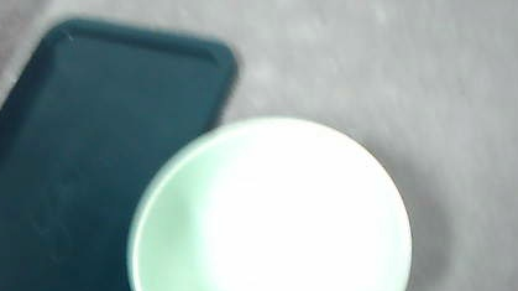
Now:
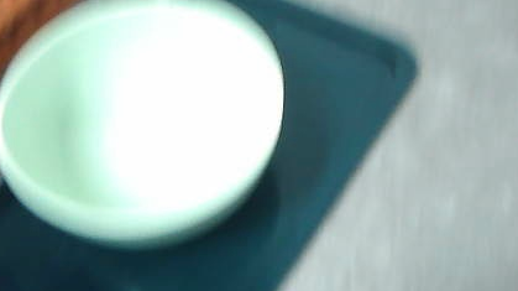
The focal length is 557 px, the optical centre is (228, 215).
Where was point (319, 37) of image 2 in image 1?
[157, 55]
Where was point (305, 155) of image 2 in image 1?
[157, 159]
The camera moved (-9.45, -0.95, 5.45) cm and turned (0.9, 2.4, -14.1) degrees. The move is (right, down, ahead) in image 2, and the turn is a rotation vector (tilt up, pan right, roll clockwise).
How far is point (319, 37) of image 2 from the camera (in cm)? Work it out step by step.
Match in image 1: (157, 55)
Lens distortion: small
Corrected for the turn = (157, 55) rotated by (-0.9, -2.4, 14.1) degrees = (174, 48)
Parallax in x = 174 - 319 = -145 px
Pixels from centre = 174 - 228 = -54 px
Depth = (focal length × move right - pixels from centre × move ahead) / parallax = (557 × (-9.45) - (-54) × 5.45) / (-145) = (-5263.65 - (-294.3)) / (-145) = -4969.35 / (-145) = 34.3 cm
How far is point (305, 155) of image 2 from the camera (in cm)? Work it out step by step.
Match in image 1: (157, 159)
Lens distortion: small
Corrected for the turn = (157, 159) rotated by (-0.9, -2.4, 14.1) degrees = (148, 149)
Parallax in x = 148 - 305 = -157 px
Pixels from centre = 148 - 228 = -80 px
Depth = (focal length × move right - pixels from centre × move ahead) / parallax = (557 × (-9.45) - (-80) × 5.45) / (-157) = (-5263.65 - (-436)) / (-157) = -4827.65 / (-157) = 30.7 cm
